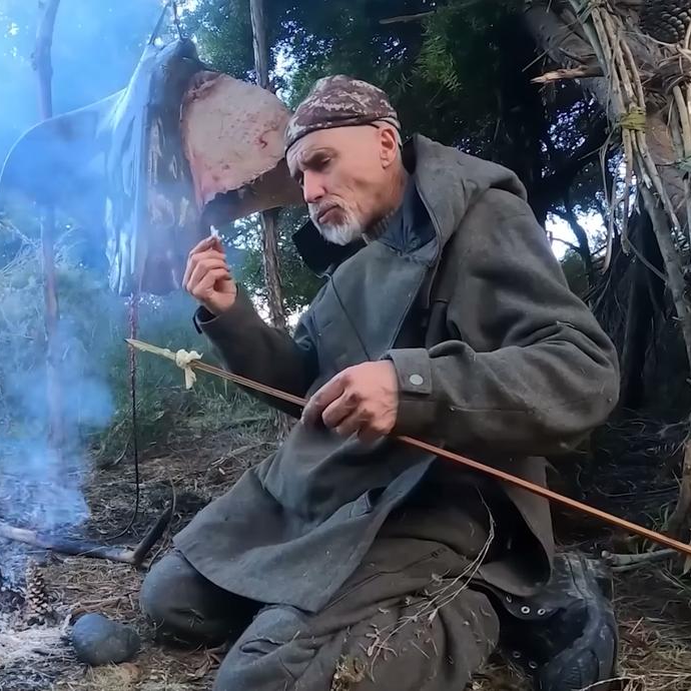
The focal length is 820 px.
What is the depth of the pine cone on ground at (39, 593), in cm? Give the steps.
Endpoints: (35, 563), (38, 624)
True size ≈ 16.4 cm
Size in pixels = √((38 - 35)² + (624 - 563)²) = 61 px
Distance = focal length · true size / size in pixels = 820 · 16.4 / 61 = 220.5 cm
